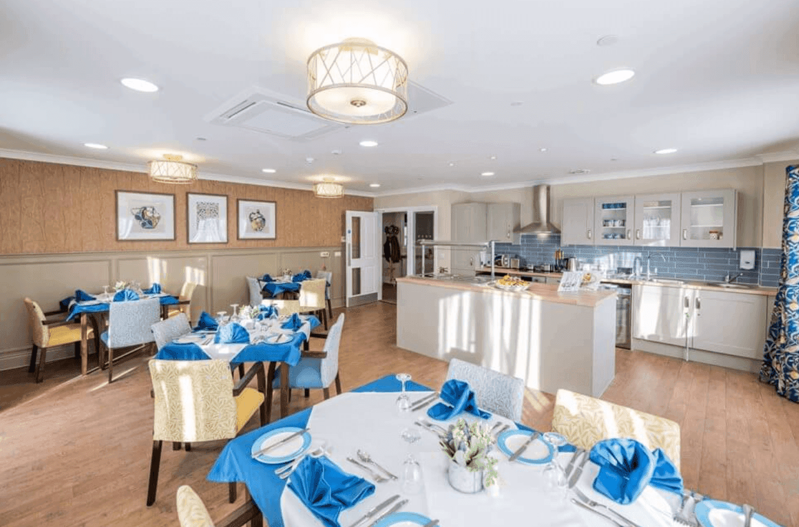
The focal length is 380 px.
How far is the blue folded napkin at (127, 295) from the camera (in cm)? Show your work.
Edges: (112, 298), (139, 296)
Real size ≈ 30.7 cm
Size in the image = sqrt((139 - 112)^2 + (298 - 296)^2) = 27 px
Distance = focal length * real size / size in the image = 380 * 30.7 / 27 = 432.1 cm
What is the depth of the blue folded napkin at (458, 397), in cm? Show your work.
Edges: (428, 415), (489, 413)
Real size ≈ 28.7 cm
Size in the image = sqrt((489 - 428)^2 + (415 - 413)^2) = 61 px
Distance = focal length * real size / size in the image = 380 * 28.7 / 61 = 178.8 cm
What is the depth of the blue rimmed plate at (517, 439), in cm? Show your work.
Edges: (497, 437), (554, 456)
Real size ≈ 23.3 cm
Size in the image = sqrt((554 - 497)^2 + (456 - 437)^2) = 60 px
Distance = focal length * real size / size in the image = 380 * 23.3 / 60 = 147.6 cm
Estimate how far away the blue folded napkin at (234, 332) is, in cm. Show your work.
Edges: (214, 337), (249, 336)
Real size ≈ 26.4 cm
Size in the image = sqrt((249 - 214)^2 + (337 - 336)^2) = 35 px
Distance = focal length * real size / size in the image = 380 * 26.4 / 35 = 286.6 cm
